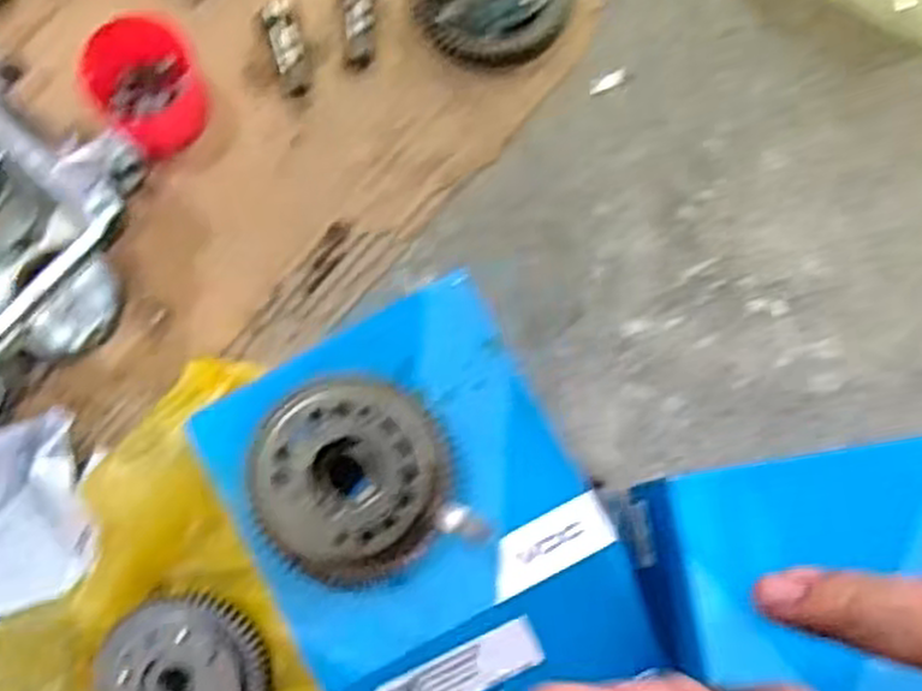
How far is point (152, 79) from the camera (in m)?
0.49
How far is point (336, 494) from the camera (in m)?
0.38
